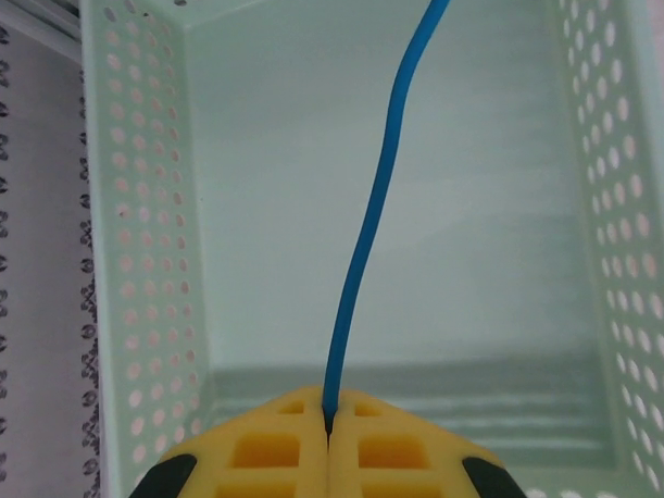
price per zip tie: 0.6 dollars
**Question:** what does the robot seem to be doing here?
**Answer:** moving a blue cable-like strand over a basket

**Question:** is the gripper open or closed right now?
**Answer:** closed, or very nearly

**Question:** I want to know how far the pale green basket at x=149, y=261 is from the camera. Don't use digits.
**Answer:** Twenty-five centimetres

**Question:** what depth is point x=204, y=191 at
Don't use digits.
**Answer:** Thirty centimetres

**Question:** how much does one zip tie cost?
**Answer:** one zip tie costs 0.6 dollars.

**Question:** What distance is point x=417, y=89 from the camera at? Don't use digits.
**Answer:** Twenty-five centimetres

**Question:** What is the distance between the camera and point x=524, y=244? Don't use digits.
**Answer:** Twenty-three centimetres

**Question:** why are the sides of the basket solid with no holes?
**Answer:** they aren't solid, the sides are full of small holes.

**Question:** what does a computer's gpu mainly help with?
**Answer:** graphics and parallel processing

